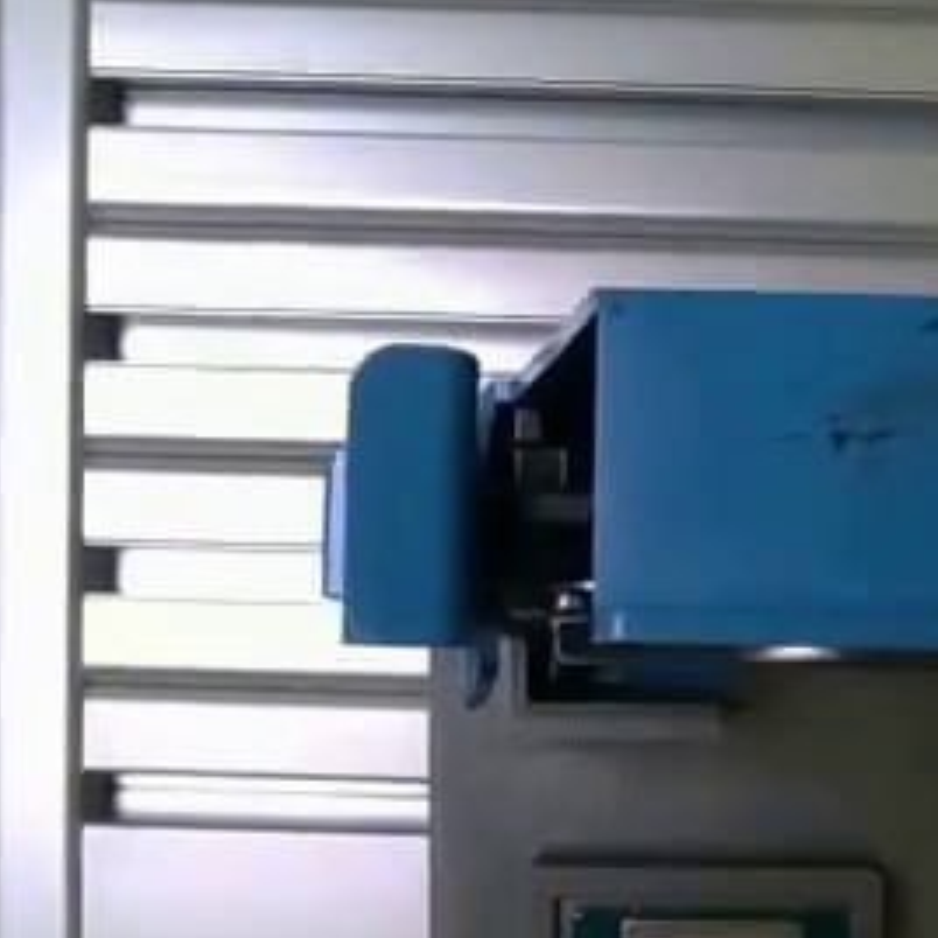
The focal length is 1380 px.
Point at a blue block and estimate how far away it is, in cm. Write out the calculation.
Location: (820, 460)
Edges: (815, 645), (823, 295)
Apparent size = sqrt((823 - 815)**2 + (645 - 295)**2) = 350 px
Actual size ~ 2.0 cm
Depth = focal length * actual size / apparent size = 1380 * 2.0 / 350 = 7.9 cm
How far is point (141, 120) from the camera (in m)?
0.235
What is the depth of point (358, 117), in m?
0.233
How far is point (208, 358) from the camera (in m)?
0.236
